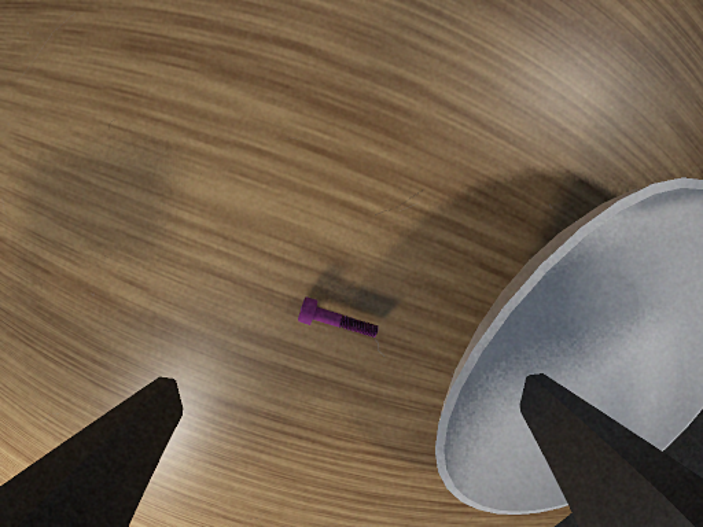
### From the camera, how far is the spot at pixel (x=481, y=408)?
About 13.5 cm from the camera.

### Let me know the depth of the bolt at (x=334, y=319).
Depth: 12.7 cm.

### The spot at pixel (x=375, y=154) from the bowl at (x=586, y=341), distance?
About 12.5 cm apart.

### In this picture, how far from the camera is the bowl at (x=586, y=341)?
I'd estimate 13.6 cm.

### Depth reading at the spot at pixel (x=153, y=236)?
It's about 12.2 cm away.

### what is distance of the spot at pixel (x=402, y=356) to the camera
The spot at pixel (x=402, y=356) sits about 14.2 cm away.

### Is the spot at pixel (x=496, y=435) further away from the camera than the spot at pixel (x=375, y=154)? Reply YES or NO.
YES

